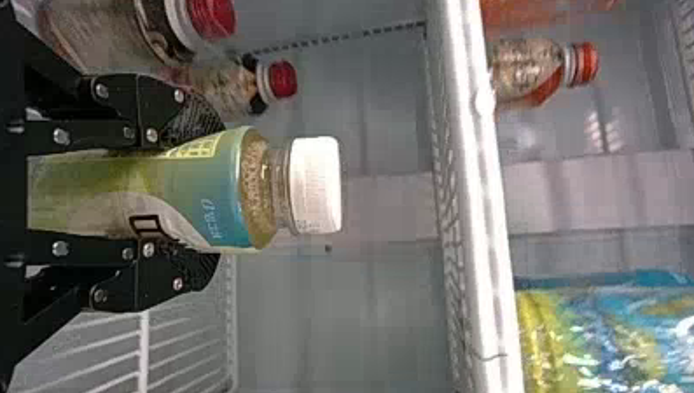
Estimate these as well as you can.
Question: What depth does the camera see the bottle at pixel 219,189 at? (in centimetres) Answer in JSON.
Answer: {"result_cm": 14}

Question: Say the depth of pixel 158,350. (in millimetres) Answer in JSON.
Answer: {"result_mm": 411}

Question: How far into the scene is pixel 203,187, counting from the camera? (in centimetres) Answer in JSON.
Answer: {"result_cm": 14}

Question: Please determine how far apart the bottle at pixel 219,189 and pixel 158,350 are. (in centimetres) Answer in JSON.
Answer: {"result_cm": 36}

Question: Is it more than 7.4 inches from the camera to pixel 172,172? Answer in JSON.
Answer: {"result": false}

